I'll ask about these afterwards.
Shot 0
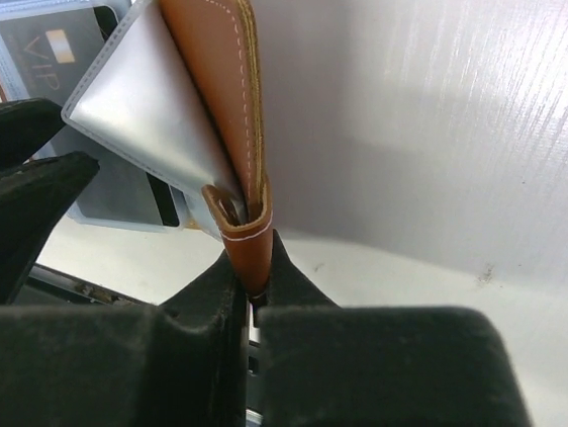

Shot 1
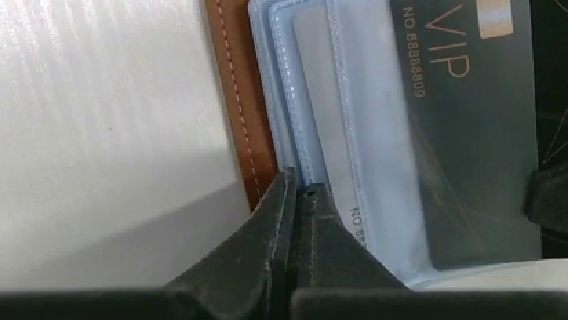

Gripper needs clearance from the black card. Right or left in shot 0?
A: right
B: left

A

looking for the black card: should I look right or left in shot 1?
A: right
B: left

A

